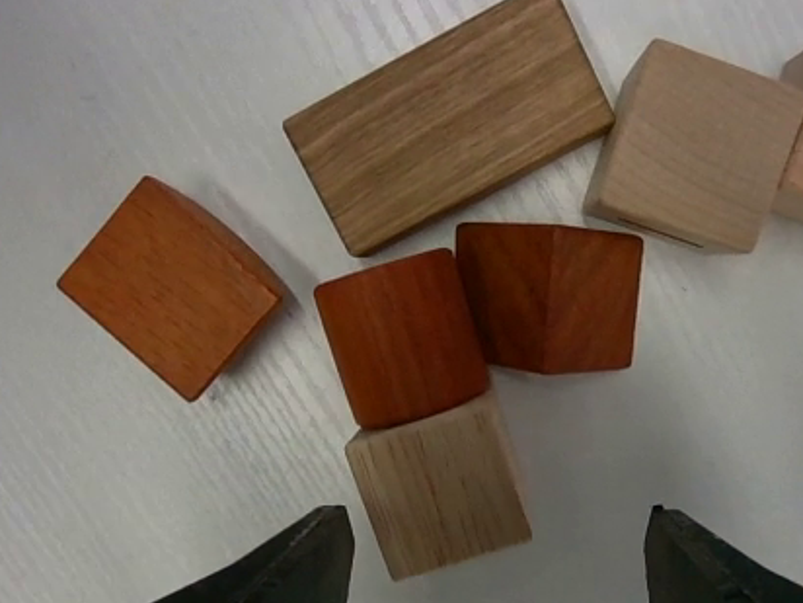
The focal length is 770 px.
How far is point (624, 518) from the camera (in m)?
0.180
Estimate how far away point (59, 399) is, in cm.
17.4
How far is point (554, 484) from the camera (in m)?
0.178
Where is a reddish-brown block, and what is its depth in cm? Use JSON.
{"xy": [550, 287], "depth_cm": 15.0}
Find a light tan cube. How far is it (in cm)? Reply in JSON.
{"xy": [437, 479], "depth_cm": 14.8}
